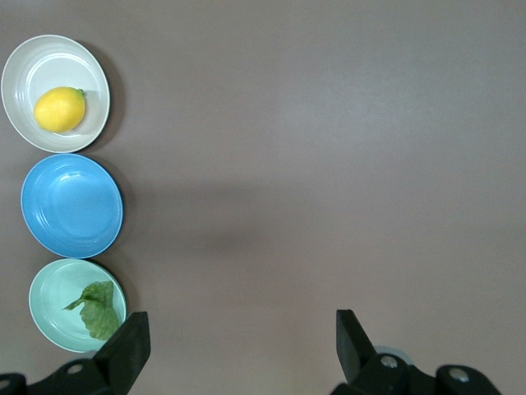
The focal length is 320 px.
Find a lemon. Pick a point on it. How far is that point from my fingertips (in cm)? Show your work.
Where the fingertips would meet: pixel (244, 314), depth ≈ 16.4 cm
Lemon: pixel (59, 110), depth ≈ 52.1 cm
Forward = object depth - fingertip depth = 52.1 - 16.4 = 35.7 cm
Right of the fingertips ≈ -32.9 cm
Down from the fingertips ≈ -20.5 cm
Total distance = √(forward² + right² + down²) = √(35.7² + (-32.9)² + (-20.5)²) = 52.7 cm
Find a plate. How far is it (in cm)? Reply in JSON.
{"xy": [48, 62], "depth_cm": 54.8}
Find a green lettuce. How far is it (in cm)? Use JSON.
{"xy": [97, 313], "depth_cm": 58.2}
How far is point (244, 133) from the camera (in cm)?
55.3
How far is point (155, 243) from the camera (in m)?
0.601
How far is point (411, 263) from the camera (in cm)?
56.5
